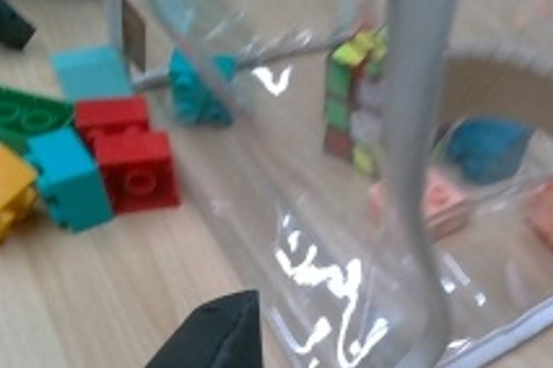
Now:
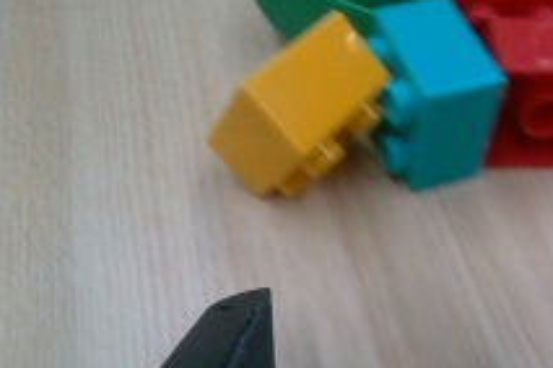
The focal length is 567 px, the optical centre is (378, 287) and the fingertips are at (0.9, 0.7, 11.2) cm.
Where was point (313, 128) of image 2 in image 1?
out of view
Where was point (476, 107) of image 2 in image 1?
[88, 185]
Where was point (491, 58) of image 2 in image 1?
[92, 158]
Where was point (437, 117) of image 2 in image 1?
[66, 193]
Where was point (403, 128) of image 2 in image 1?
[52, 199]
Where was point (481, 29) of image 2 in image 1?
[90, 144]
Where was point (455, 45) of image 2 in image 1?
[72, 154]
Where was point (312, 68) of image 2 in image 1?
out of view
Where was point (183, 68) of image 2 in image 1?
out of view
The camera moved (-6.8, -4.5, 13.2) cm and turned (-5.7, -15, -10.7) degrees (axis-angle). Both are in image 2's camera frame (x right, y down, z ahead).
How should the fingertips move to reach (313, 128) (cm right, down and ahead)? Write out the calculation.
Match in image 1: out of view, so can't triangulate
Depth ~ 11.8 cm
Right of the camera = (x - centre x) * depth / focal length = (313 - 378) * 11.8 / 567 = -1.4 cm
Down from the camera = (y - centre y) * depth / focal length = (128 - 287) * 11.8 / 567 = -3.3 cm
Offset = (right, down, depth) - fingertips = (-1.4, -3.3, 11.8) - (0.9, 0.7, 11.2) = (-2.3, -4.0, 0.6) cm
Between the fingers? no
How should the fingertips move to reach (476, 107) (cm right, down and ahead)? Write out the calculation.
Match in image 1: (88, 185)
Lens distortion: small
With the camera's turn undone = (88, 185) rotated by (5.7, 15, 10.7) degrees = (278, 101)
Disparity in x = 278 - 476 = -198 px
Pixels from centre = 278 - 378 = -100 px
Depth = (focal length * move right - pixels from centre * move ahead) / disparity = (567 * (-6.8) - (-100) * 13.2) / (-198) = (-3855.6 - (-1320)) / (-198) = -2535.6 / (-198) = 12.8 cm
Right of the camera = (x - centre x) * depth / focal length = (476 - 378) * 12.8 / 567 = 2.2 cm
Down from the camera = (y - centre y) * depth / focal length = (107 - 287) * 12.8 / 567 = -4.1 cm
Offset = (right, down, depth) - fingertips = (2.2, -4.1, 12.8) - (0.9, 0.7, 11.2) = (1.3, -4.8, 1.6) cm
Between the fingers? no
